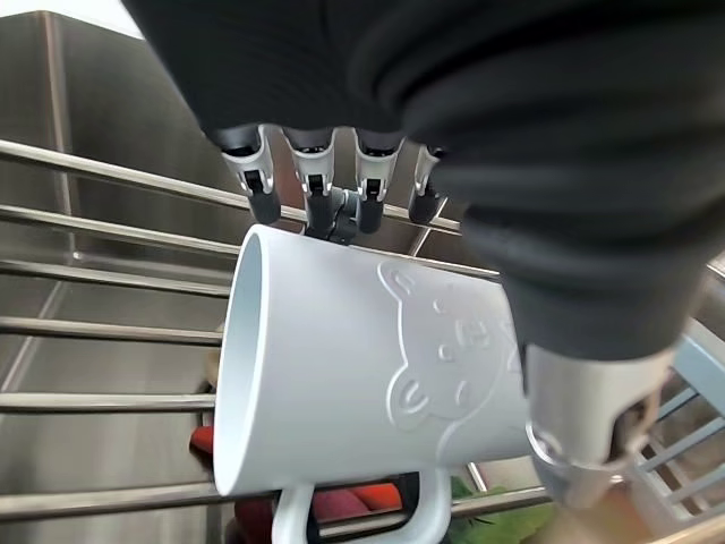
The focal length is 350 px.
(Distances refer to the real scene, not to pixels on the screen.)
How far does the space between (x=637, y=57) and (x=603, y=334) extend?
3.8cm

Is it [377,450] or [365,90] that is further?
[377,450]

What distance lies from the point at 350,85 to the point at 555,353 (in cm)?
6.2

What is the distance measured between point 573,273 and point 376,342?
0.065m

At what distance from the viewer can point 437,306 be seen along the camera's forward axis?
123 mm

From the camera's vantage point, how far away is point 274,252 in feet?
0.347

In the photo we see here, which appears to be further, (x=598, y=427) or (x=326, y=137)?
(x=326, y=137)

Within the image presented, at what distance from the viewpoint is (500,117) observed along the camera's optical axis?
50 millimetres

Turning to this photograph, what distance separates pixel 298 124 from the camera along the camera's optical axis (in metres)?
0.085

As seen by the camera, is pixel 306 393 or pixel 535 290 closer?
pixel 535 290

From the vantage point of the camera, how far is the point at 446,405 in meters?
0.114

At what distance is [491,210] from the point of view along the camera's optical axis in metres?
0.057

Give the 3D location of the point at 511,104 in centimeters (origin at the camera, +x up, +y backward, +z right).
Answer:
(2.5, -4.8, 1.9)

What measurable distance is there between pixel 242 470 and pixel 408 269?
82 millimetres

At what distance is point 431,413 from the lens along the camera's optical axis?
0.111 metres

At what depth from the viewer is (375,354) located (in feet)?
0.348

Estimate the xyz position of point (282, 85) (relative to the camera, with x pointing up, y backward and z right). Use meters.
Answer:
(0.041, -0.071, -0.017)
